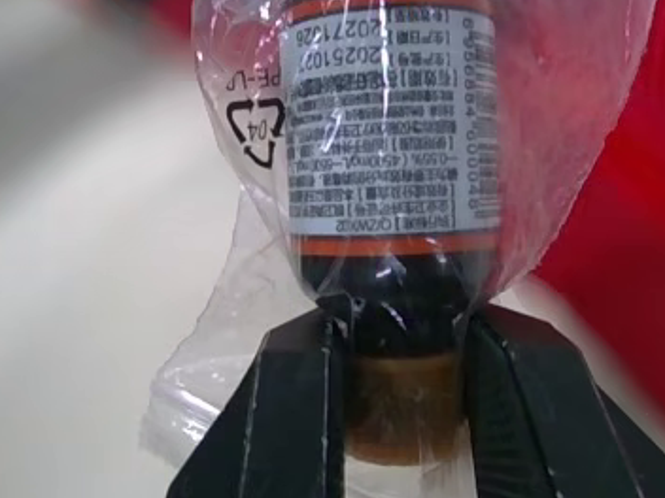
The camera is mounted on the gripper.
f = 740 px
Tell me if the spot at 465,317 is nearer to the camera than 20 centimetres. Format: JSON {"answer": true}
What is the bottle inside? A clear bag
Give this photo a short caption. Gripper holding a bagged bottle
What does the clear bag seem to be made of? Thin transparent plastic
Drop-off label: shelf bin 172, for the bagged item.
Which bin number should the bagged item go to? It should go to bin 172.
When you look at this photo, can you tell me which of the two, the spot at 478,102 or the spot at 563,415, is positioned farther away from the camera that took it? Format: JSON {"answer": "spot at 478,102"}
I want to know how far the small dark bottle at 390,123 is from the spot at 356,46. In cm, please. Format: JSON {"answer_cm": 1.1}
